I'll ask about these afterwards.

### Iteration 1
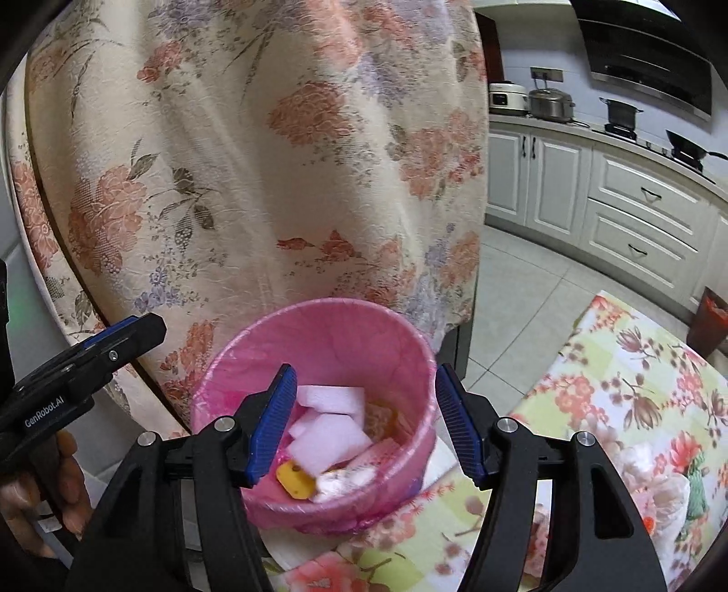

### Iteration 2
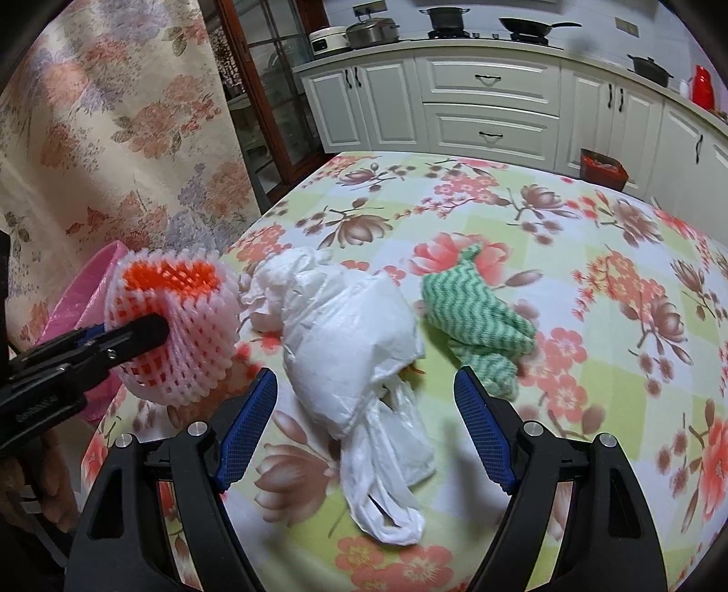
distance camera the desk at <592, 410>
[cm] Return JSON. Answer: {"value_cm": 11}
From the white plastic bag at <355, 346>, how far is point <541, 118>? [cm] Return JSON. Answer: {"value_cm": 153}
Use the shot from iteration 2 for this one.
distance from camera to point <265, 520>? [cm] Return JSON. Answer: {"value_cm": 12}
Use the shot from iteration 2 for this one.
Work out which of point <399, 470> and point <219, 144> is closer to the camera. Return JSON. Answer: {"value": "point <399, 470>"}
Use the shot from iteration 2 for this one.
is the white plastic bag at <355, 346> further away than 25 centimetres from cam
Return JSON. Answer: {"value": false}
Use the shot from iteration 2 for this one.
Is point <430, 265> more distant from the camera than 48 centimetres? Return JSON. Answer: {"value": false}
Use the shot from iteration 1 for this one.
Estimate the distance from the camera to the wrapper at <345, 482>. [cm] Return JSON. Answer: {"value_cm": 25}
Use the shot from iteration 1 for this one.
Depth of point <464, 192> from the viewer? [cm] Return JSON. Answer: {"value_cm": 45}
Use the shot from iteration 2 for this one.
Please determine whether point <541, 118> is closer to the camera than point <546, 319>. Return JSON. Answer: {"value": false}
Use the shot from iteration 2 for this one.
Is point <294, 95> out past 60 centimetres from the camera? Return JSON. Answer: {"value": true}
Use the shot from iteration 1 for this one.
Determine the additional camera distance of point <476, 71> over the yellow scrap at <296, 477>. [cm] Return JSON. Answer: {"value_cm": 6}
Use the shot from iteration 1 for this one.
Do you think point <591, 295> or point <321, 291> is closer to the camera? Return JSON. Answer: {"value": "point <321, 291>"}
